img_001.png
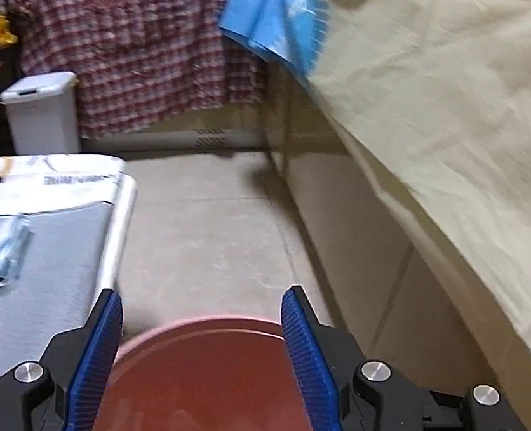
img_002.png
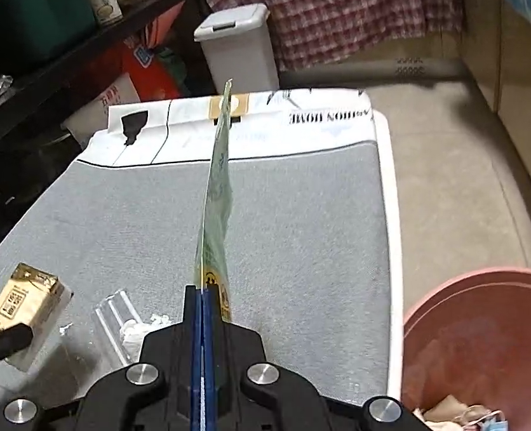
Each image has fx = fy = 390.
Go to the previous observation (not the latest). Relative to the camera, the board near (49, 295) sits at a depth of 310 mm.
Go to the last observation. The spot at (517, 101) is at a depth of 684 mm.
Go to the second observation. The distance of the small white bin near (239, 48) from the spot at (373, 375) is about 964 mm.
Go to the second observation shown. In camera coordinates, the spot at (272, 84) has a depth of 1138 mm.
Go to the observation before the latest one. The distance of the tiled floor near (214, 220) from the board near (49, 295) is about 719 mm.
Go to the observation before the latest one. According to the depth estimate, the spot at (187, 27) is 1092 mm from the camera.
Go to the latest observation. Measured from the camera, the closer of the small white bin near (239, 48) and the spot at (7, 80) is the spot at (7, 80).
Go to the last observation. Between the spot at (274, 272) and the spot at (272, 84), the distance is 918 mm.
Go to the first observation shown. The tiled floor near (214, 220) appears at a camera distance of 1024 mm.
